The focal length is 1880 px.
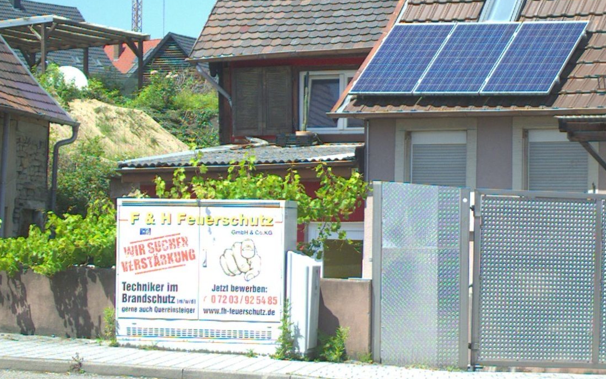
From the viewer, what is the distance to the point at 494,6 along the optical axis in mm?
26636

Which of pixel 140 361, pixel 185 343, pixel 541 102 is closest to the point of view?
pixel 140 361

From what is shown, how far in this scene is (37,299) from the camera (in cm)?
2042

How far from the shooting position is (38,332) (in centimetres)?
2044

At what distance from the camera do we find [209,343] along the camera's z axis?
19.2m

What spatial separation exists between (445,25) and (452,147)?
2006 millimetres

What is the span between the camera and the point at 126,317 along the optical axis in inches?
771

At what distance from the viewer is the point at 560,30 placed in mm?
25510

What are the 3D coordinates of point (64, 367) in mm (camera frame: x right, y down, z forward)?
(-2230, 1654, 17574)

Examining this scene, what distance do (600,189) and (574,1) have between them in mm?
2984

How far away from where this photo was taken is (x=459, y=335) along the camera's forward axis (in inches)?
762

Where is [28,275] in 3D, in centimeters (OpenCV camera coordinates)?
(-296, 92, 2031)

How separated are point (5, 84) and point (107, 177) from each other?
496cm

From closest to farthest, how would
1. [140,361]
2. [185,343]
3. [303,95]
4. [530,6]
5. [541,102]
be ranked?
1. [140,361]
2. [185,343]
3. [541,102]
4. [530,6]
5. [303,95]

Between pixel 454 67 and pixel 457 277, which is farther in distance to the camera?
pixel 454 67

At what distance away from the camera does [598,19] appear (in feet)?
84.0

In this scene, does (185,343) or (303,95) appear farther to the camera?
(303,95)

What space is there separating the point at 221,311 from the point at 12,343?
2.27 meters

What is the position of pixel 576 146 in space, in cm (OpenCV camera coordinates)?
(360, -56, 2467)

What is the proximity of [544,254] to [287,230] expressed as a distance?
2.75 meters

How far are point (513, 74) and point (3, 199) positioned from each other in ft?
34.6

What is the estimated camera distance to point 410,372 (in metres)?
18.7
